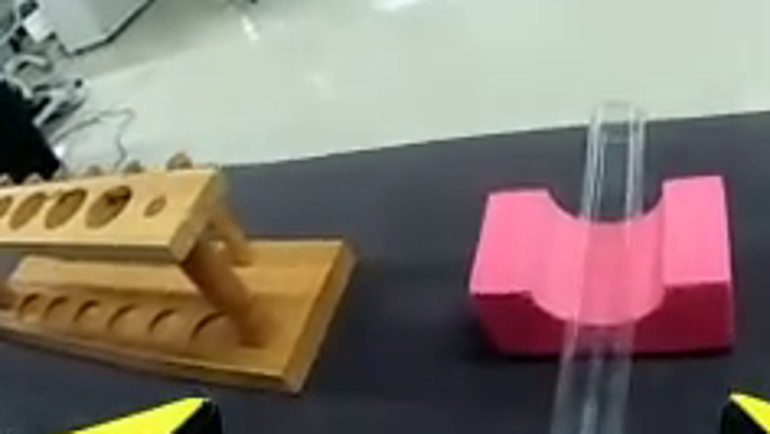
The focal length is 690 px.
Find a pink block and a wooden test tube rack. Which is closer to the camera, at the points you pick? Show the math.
Pink block: at (667, 269), depth ≈ 19.2 cm
Wooden test tube rack: at (216, 301), depth ≈ 23.2 cm
Compare the depths: 19.2 < 23.2
Closer to the camera: pink block
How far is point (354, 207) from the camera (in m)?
0.318
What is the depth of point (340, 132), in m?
1.911
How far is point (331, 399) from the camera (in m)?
0.235
